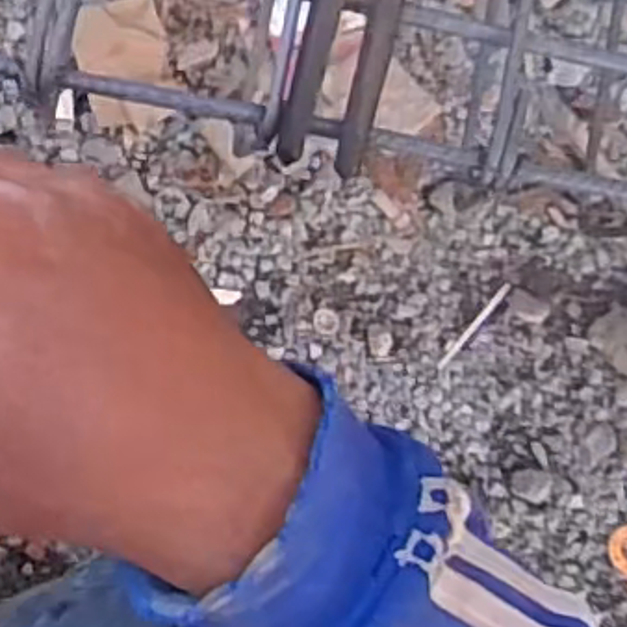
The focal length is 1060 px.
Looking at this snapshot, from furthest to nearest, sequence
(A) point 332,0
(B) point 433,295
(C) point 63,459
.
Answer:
1. (B) point 433,295
2. (A) point 332,0
3. (C) point 63,459

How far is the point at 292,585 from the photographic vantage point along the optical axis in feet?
0.767

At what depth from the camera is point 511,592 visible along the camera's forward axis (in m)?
0.278

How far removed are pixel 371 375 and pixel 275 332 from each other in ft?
0.233

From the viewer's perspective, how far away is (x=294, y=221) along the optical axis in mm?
704

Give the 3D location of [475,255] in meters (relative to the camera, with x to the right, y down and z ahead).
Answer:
(0.109, -0.040, 0.729)

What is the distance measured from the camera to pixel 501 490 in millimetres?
736

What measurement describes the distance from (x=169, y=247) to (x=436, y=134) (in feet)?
1.525

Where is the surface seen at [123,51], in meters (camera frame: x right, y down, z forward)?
(-0.122, -0.168, 0.663)

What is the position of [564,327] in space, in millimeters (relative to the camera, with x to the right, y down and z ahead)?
(170, 9, 740)

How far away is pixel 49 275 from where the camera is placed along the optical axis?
9.19 inches

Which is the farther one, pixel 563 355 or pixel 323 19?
pixel 563 355

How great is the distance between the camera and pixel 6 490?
0.235m

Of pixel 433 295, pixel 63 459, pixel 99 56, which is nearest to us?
pixel 63 459

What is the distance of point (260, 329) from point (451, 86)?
0.207 m

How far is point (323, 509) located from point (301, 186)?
1.576 ft

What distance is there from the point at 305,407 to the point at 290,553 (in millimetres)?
36

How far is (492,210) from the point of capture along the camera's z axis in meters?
0.726

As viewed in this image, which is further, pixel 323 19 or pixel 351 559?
pixel 323 19

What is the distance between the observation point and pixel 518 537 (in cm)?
74.2

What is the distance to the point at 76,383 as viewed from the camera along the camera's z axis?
0.228 metres

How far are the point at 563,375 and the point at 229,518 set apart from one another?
54.1 centimetres

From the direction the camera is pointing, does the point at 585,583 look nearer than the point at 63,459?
No
